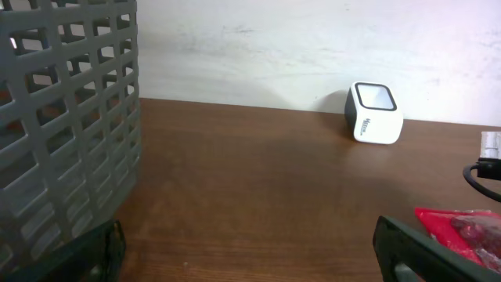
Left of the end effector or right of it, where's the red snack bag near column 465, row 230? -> right
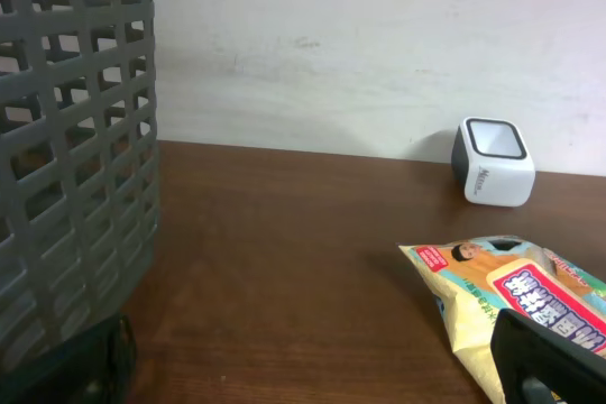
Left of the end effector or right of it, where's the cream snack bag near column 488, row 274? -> right
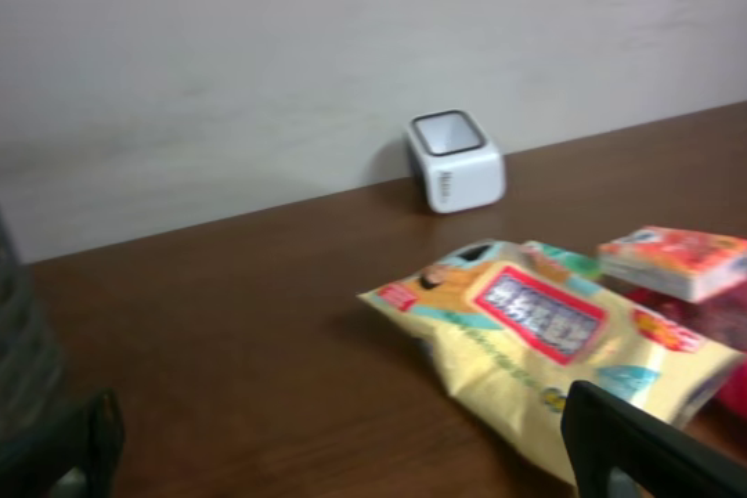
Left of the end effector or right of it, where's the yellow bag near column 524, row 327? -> right
